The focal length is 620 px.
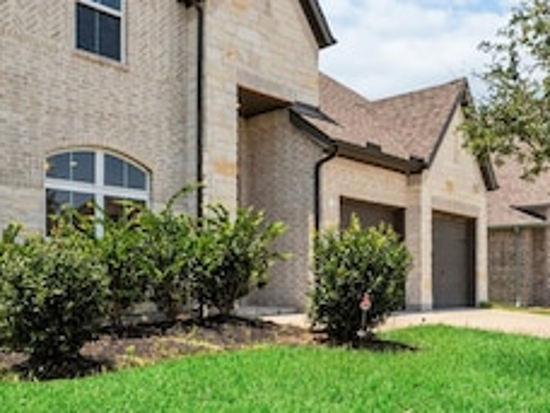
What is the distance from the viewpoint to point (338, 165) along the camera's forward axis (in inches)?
586

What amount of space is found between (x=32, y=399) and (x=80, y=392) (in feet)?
1.58

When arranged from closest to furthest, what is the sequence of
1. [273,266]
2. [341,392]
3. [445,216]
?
[341,392] → [273,266] → [445,216]

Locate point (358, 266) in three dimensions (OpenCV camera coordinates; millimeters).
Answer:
(1106, 879, 8756)

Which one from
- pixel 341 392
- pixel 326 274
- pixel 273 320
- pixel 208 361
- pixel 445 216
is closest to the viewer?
pixel 341 392

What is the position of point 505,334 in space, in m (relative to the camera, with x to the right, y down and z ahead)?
(4.07, 2.36, 11.43)

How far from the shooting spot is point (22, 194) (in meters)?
9.72

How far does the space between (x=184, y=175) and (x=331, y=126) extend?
182 inches

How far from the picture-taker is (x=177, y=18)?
1282 cm

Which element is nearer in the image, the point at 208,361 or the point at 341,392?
the point at 341,392

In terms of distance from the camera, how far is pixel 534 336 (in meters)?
11.3

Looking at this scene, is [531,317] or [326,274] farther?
[531,317]

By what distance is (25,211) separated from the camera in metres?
9.73

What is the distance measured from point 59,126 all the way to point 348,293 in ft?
18.1

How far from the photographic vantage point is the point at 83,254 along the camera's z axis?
23.6 ft

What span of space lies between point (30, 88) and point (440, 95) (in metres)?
13.5

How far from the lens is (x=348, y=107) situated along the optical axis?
62.4 feet

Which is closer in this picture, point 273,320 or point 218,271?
point 218,271

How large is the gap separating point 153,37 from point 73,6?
174 centimetres

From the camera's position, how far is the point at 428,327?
11.7 meters

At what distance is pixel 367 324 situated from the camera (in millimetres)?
8905

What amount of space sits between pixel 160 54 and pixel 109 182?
2.81m

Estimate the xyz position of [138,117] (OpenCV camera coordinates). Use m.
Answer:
(-2.60, -1.61, 11.72)
